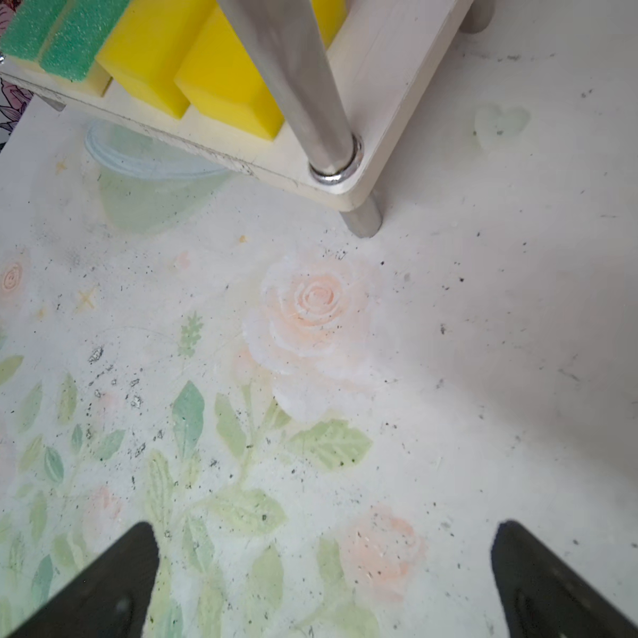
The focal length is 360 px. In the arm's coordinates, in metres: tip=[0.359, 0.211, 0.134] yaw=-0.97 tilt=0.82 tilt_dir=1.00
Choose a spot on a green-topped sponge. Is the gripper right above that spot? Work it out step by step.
Green-topped sponge: pixel (67, 60)
Where the gripper would land: (404, 490)
Error right in the picture ≈ -0.233 m
Error up in the picture ≈ 0.302 m
Picture right, in the arm's axes = (cos(yaw), sin(yaw)) = (cos(-0.97), sin(-0.97)) = (0.565, -0.825)
Picture up, in the arm's axes = (-sin(yaw), cos(yaw)) = (0.825, 0.565)
Move = error right × picture right + error up × picture up = -0.233 × (0.565, -0.825) + 0.302 × (0.825, 0.565) = (0.118, 0.363) m
Goal = tip + move = (0.359, 0.211) + (0.118, 0.363) = (0.477, 0.574) m
Distance to move = √(0.118² + 0.363²) = 0.382 m
Lined up (within 0.02 m)? 0.382 ≥ 0.02, so no
